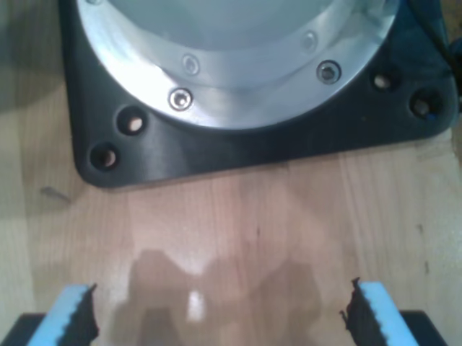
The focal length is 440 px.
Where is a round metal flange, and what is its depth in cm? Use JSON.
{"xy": [257, 63], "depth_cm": 11.0}
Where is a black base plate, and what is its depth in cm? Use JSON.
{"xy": [364, 117], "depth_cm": 15.7}
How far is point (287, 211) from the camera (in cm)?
16.8
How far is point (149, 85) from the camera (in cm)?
15.9
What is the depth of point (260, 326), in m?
0.165
